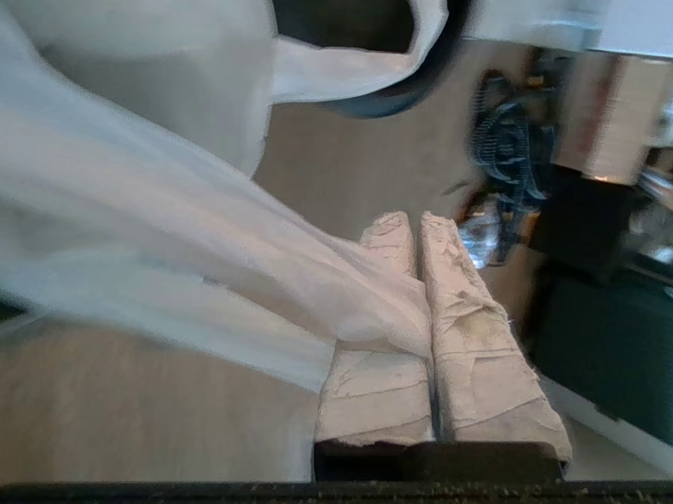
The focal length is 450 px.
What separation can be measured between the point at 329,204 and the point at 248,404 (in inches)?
14.54

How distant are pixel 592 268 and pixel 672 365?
0.433 metres

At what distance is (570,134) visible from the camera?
1155mm

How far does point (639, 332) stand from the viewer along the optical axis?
1.327 meters

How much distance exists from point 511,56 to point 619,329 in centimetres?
95.0

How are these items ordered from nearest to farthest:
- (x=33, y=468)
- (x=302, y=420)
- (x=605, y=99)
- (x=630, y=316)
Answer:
(x=33, y=468)
(x=302, y=420)
(x=605, y=99)
(x=630, y=316)

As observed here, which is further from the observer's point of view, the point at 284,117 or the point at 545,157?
the point at 545,157

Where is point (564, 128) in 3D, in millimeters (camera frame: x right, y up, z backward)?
(607, 330, -1159)

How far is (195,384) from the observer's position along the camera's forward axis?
710 mm

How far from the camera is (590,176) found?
1.116 metres

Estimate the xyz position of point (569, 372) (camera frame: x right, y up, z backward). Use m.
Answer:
(0.824, -0.429, -1.534)

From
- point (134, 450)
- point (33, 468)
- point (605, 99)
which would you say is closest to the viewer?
point (33, 468)

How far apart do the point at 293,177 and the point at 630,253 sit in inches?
42.48

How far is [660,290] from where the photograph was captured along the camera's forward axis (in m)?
1.358

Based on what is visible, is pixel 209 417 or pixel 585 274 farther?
pixel 585 274

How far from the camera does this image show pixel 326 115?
68.0 centimetres

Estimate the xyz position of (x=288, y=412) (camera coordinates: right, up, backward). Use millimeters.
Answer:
(-89, -302, -856)

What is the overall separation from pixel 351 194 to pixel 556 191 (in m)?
0.735

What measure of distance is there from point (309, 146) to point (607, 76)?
2.682 feet

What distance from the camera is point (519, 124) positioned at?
3.267ft

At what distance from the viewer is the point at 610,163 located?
108.0 cm

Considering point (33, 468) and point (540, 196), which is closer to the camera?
point (33, 468)

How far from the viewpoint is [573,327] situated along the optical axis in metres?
1.481
